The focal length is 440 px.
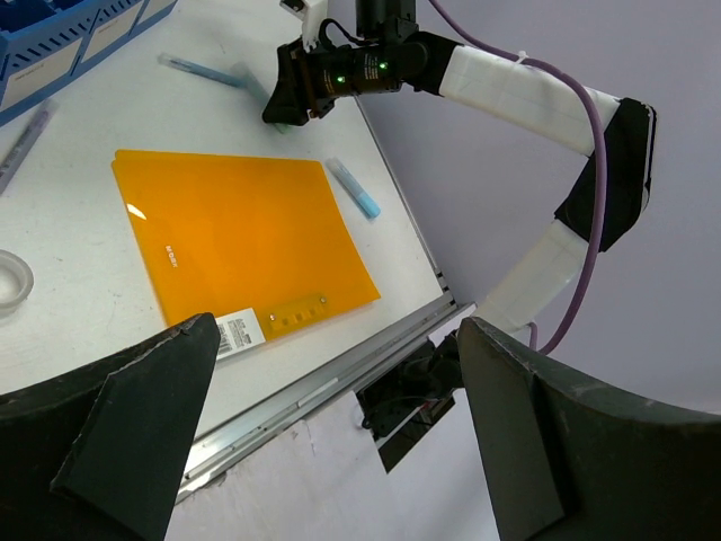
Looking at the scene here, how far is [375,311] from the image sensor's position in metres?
0.672

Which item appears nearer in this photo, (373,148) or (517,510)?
(517,510)

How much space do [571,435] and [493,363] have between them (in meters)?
0.041

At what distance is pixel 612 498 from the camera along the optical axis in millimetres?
63

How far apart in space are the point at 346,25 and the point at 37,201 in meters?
0.718

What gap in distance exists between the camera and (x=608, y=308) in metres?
0.735

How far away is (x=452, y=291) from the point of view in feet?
2.942

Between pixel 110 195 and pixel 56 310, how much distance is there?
13.1cm

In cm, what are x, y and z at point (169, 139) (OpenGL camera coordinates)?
(-21.6, 16.1, -52.1)

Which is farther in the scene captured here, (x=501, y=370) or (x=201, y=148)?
(x=201, y=148)

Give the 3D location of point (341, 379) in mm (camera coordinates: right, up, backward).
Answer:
(-13, -138, -584)

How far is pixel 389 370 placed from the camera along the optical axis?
0.646 metres

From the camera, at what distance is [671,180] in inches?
25.26

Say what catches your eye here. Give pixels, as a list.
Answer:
- tape ring (9,282)

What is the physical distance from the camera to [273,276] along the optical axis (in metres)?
0.553

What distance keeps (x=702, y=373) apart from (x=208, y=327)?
2.666ft

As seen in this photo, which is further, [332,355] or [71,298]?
[332,355]

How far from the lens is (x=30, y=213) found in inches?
15.44
